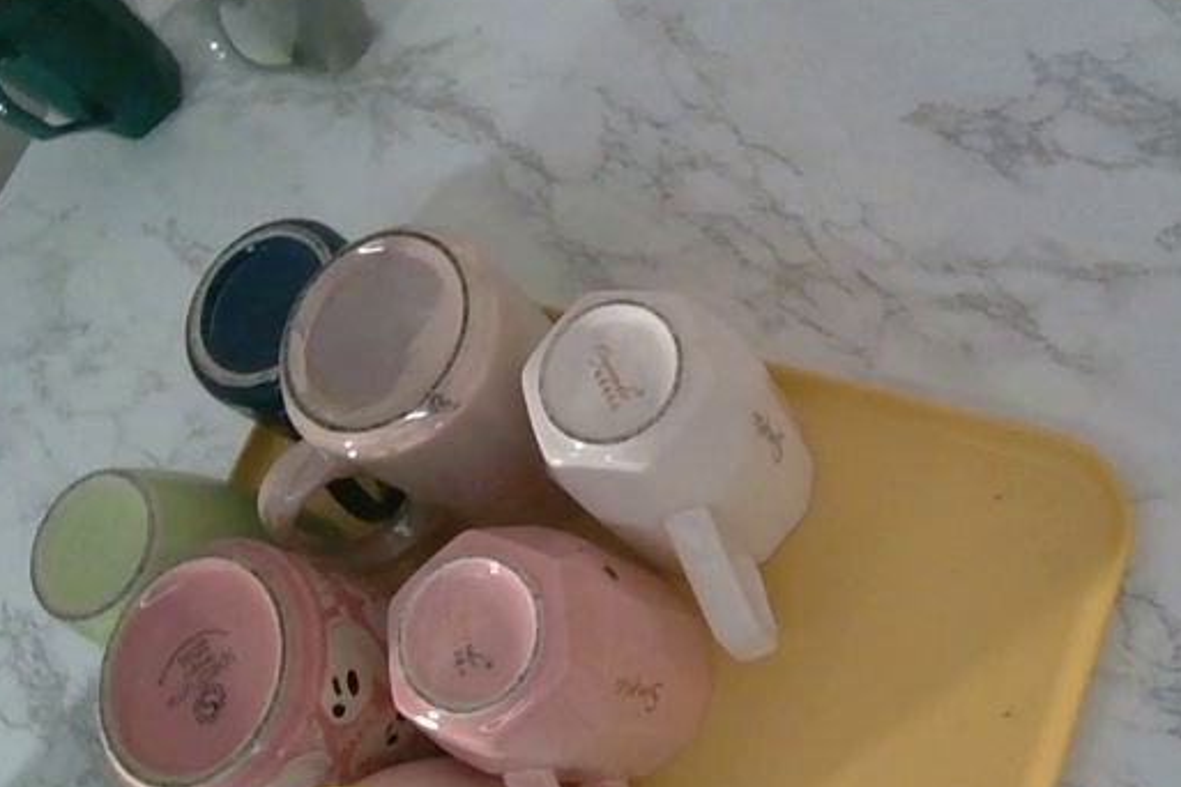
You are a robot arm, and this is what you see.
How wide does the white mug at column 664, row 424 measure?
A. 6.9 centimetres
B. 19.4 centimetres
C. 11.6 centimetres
A.
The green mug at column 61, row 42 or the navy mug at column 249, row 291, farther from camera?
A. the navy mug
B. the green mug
B.
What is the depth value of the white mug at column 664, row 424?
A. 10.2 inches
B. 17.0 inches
A.
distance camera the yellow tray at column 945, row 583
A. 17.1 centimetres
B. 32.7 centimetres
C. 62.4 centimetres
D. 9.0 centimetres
B.
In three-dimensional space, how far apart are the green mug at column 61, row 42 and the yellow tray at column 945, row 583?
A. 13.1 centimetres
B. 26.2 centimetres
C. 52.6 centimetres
C.
